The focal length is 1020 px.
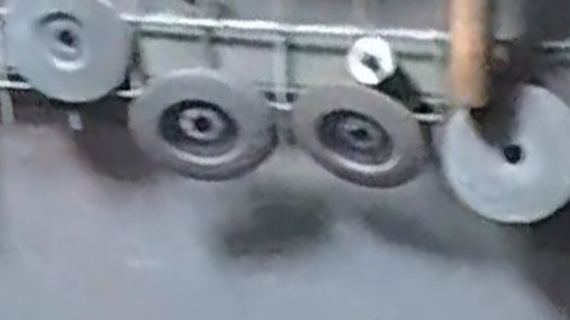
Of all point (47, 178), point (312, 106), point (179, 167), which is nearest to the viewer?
point (312, 106)

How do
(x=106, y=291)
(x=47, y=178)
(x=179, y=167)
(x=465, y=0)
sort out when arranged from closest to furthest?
(x=465, y=0), (x=179, y=167), (x=47, y=178), (x=106, y=291)

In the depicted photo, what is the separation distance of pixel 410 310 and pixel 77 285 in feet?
1.17

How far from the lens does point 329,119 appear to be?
2.253 ft

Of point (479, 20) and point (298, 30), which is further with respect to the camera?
point (298, 30)

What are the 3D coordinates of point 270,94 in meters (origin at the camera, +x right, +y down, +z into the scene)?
(-0.010, -0.045, 0.709)

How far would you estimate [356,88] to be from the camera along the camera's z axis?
666 millimetres

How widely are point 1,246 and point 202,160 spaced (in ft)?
0.98

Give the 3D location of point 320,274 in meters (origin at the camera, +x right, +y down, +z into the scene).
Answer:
(0.028, 0.092, 0.816)

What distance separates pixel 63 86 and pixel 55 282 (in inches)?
10.21

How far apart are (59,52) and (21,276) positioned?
0.30m

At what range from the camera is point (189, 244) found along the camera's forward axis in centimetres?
86.9

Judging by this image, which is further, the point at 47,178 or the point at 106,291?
the point at 106,291

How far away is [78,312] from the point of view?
103.3cm

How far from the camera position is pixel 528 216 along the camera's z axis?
25.70 inches

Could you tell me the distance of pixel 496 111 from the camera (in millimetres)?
665

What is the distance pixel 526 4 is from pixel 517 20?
0.037 feet

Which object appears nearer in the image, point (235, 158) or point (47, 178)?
point (235, 158)

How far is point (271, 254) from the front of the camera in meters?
0.82

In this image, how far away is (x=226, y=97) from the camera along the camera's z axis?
69.6cm

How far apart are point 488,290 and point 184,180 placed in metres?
0.24

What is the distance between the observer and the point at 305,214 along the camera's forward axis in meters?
0.77

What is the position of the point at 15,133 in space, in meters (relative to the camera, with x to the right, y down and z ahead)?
(-0.210, -0.020, 0.816)
